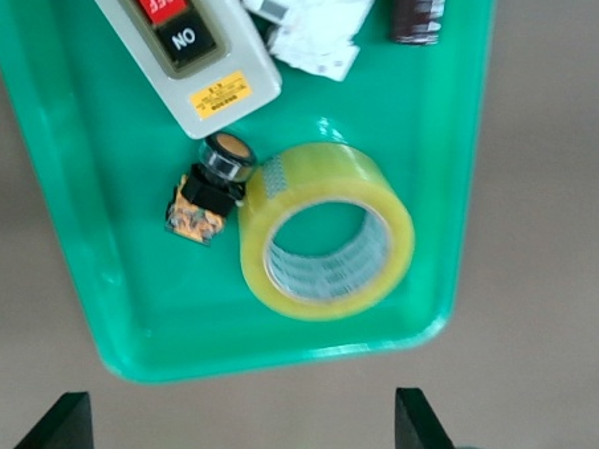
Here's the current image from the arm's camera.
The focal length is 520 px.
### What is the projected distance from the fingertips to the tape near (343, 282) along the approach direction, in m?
About 0.192 meters

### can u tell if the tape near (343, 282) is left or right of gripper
Right

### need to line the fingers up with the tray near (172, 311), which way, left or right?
Left

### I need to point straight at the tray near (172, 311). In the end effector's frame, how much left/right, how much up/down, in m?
0.071 meters left, 0.039 meters down

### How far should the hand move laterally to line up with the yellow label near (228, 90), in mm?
15 millimeters left

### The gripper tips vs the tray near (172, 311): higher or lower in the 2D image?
Lower

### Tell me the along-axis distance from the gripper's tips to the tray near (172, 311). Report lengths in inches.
About 8.9 inches

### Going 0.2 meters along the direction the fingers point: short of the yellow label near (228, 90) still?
No

